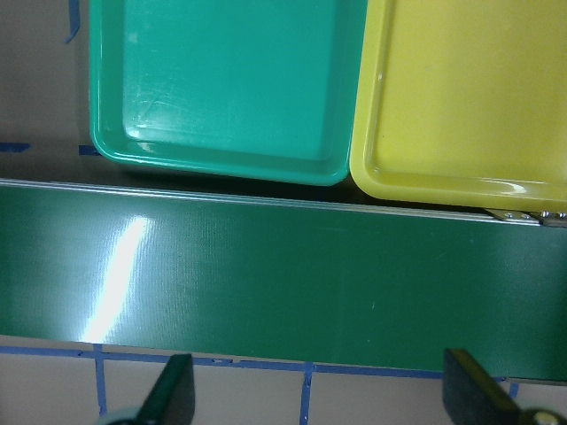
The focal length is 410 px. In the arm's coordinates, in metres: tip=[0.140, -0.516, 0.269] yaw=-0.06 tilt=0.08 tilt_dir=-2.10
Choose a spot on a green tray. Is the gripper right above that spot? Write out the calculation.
Green tray: pixel (222, 80)
Going straight down, the gripper lands at: (308, 235)
Error right in the picture ≈ -0.080 m
Error up in the picture ≈ 0.139 m
Picture right, in the arm's axes = (cos(yaw), sin(yaw)) = (cos(-0.06), sin(-0.06)) = (0.998, -0.060)
Picture up, in the arm's axes = (-sin(yaw), cos(yaw)) = (0.060, 0.998)
Move = error right × picture right + error up × picture up = -0.080 × (0.998, -0.060) + 0.139 × (0.060, 0.998) = (-0.072, 0.144) m
Goal = tip + move = (0.140, -0.516) + (-0.072, 0.144) = (0.068, -0.372) m
Length of the move = √((-0.072)² + 0.144²) = 0.161 m
Lined up (within 0.02 m)? 0.161 ≥ 0.02, so no
